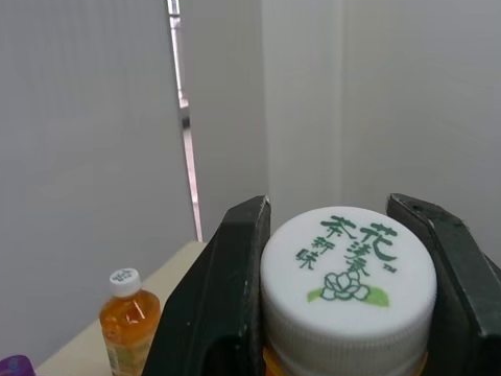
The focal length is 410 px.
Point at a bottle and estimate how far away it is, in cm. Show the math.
Location: (350, 280)
Edges: (263, 312), (431, 312)
Size in pixels = 431 - 263 = 168 px
Real size ≈ 2.7 cm
Depth = focal length × real size / size in pixels = 410 × 2.7 / 168 = 6.6 cm
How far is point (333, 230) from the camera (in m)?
0.08
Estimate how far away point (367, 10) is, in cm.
80.4
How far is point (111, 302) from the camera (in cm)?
38.9
